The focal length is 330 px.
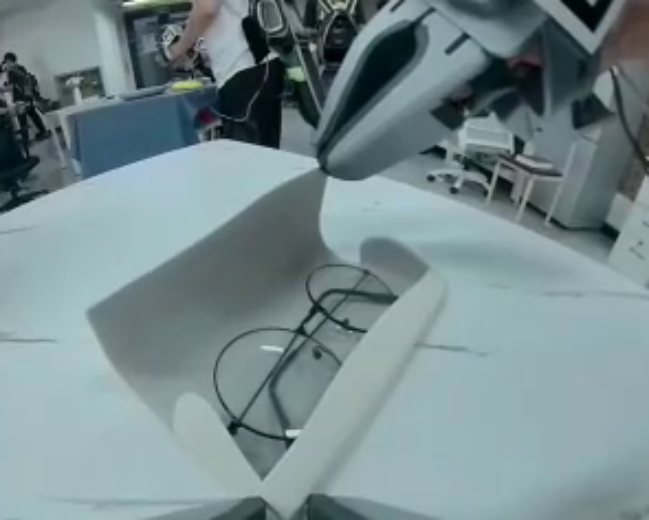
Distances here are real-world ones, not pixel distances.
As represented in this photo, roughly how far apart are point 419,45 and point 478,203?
2.68 m

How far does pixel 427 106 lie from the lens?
0.15 meters

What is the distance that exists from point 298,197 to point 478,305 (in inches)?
5.20

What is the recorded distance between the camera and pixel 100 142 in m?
1.39

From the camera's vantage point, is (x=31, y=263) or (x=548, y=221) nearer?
(x=31, y=263)

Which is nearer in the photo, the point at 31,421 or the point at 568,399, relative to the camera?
the point at 31,421

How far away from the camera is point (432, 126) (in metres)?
0.16

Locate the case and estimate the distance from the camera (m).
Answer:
(344, 397), 0.133 m

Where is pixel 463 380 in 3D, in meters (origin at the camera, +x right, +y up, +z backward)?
(0.070, -0.057, -0.152)

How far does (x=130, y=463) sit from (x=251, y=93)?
1577 mm

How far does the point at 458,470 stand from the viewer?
0.11m

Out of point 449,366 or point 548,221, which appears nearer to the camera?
point 449,366

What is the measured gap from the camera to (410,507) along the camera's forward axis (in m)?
0.10

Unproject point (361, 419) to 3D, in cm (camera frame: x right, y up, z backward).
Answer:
(1.7, -6.6, -12.9)

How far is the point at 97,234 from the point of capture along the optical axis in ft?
0.91

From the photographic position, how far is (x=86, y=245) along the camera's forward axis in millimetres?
259

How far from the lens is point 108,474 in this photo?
98 mm

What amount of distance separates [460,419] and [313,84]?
4.948ft
